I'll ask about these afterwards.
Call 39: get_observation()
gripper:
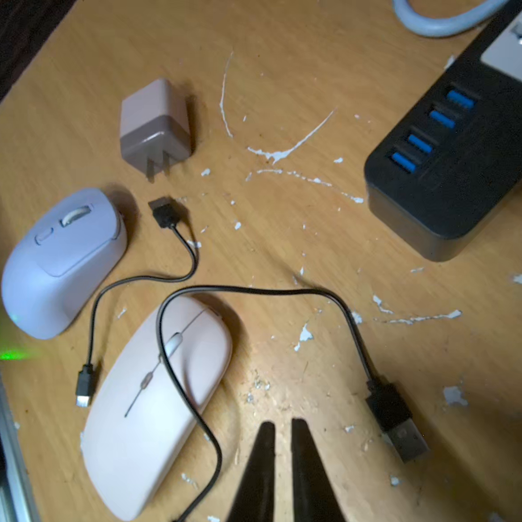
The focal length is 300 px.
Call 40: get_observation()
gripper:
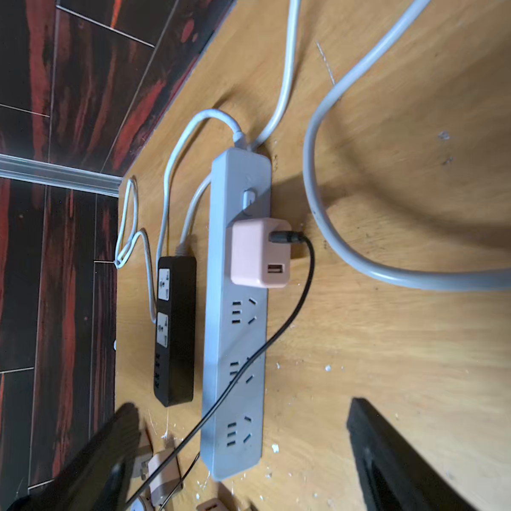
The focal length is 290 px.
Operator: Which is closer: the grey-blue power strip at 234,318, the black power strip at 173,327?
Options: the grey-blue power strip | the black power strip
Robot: the grey-blue power strip
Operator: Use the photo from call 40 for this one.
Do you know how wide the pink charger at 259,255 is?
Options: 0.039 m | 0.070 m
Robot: 0.039 m
